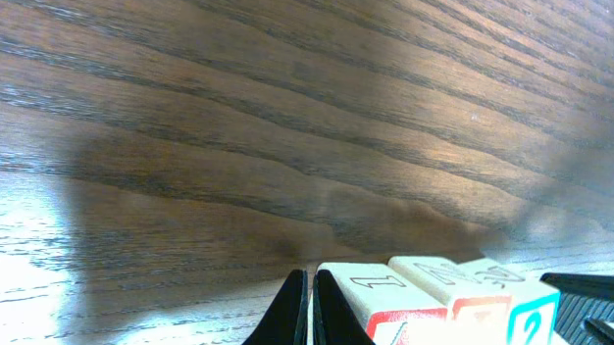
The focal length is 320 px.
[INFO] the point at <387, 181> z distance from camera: 11.3 cm.
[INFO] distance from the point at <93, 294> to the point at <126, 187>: 2.9 cm.
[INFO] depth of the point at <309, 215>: 10.3 cm.
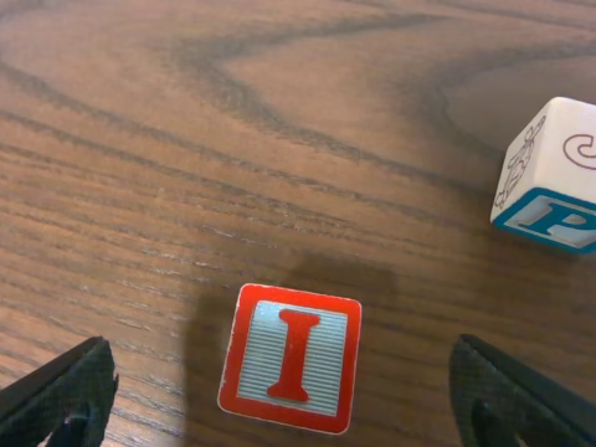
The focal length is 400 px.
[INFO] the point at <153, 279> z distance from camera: 13.2 cm.
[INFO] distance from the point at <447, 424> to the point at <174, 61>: 16.3 cm.
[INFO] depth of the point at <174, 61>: 16.5 cm.
